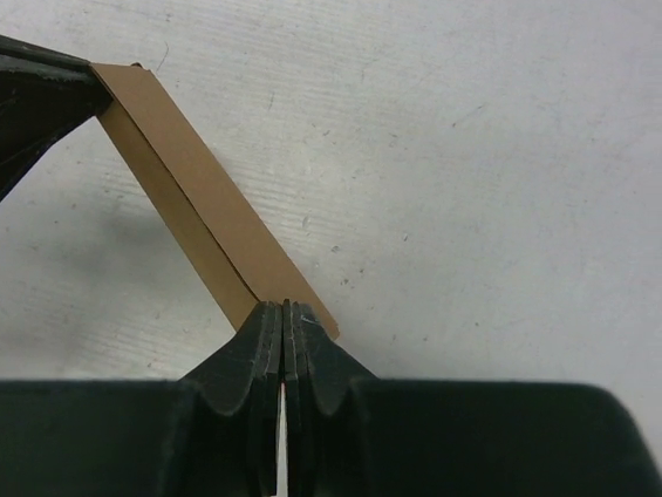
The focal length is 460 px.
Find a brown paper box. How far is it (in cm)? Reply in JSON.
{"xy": [244, 266], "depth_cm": 15.2}
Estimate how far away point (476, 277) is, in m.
0.24
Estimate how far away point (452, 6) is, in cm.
26.1
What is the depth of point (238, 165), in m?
0.25
